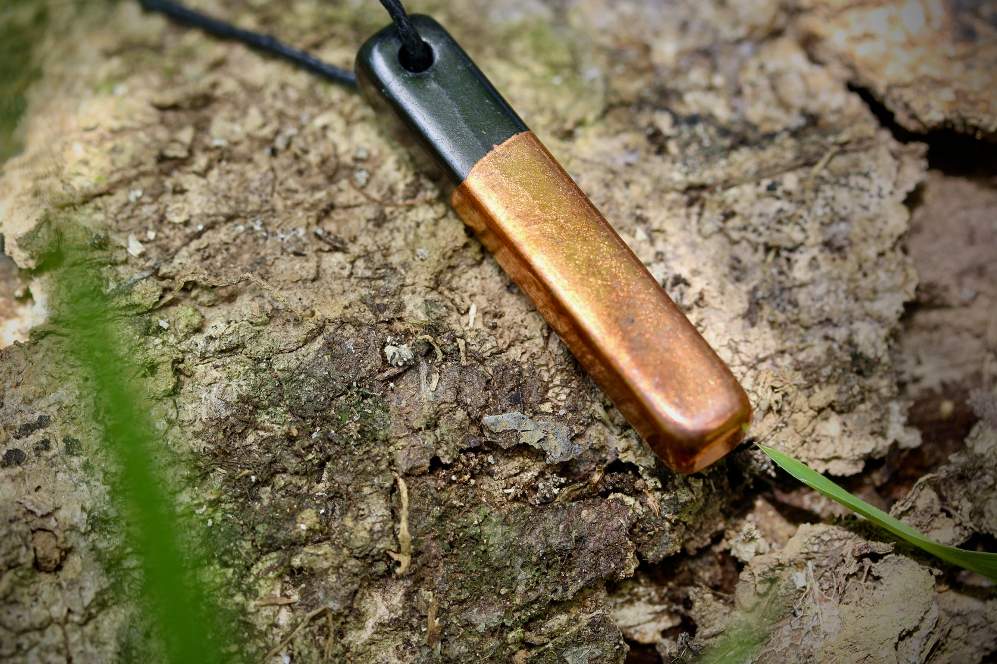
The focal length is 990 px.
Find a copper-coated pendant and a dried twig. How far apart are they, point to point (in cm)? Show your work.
Copper-coated pendant: pixel (558, 251), depth ≈ 7.7 cm
Dried twig: pixel (403, 532), depth ≈ 7.5 cm
Offset in the image plane ≈ 2.4 cm
Depth offset = 7.7 - 7.5 = 0.2 cm
Straight-line distance = √(offset in the image plane² + depth offset²) = √(2.4² + 0.2²) = 2.4 cm
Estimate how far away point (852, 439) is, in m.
0.083
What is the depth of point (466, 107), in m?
0.083
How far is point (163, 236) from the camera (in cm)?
8.5
